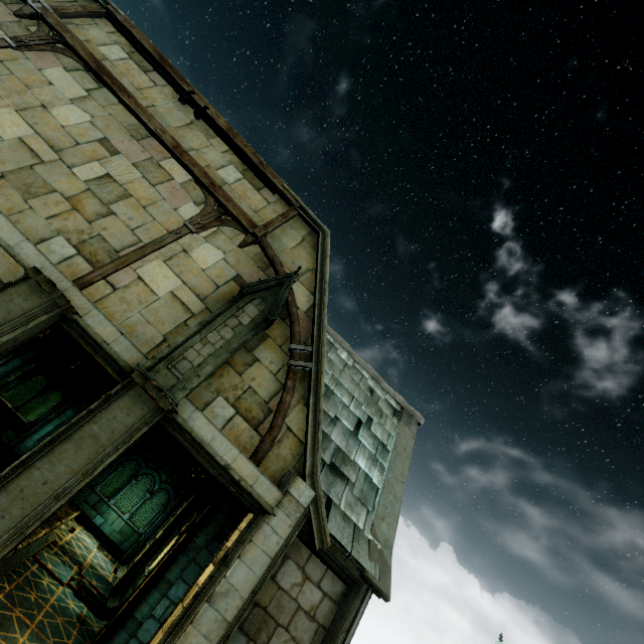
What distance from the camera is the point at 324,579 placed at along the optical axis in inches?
251

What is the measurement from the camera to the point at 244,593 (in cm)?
527

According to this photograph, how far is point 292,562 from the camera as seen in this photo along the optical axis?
625 cm

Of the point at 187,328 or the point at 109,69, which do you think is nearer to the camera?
the point at 187,328

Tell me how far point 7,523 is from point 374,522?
662cm

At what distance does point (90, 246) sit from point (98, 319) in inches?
69.3

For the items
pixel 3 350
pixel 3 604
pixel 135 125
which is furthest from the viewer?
pixel 135 125

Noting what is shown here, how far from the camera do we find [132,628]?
740 cm

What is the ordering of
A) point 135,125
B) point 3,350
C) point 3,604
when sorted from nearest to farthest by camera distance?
point 3,350
point 3,604
point 135,125

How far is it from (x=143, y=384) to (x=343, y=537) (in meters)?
4.97

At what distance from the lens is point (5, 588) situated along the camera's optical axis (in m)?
6.72

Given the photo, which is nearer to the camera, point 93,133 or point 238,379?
point 238,379

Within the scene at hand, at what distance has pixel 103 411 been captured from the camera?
16.9 feet

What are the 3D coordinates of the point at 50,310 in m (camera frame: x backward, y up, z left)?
(-5.42, 0.19, 4.57)

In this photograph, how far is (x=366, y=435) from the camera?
358 inches

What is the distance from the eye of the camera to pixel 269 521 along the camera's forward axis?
5820mm

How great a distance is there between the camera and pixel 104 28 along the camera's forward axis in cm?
889

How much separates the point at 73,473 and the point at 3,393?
14.7 metres

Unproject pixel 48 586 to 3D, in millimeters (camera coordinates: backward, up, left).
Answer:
(-8102, -6646, 6874)

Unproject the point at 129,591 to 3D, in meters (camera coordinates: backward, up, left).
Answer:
(-10.25, -8.57, 6.13)

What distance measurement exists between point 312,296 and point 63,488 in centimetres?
607

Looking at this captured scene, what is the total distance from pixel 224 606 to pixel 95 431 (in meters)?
3.44

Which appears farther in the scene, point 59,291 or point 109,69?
point 109,69
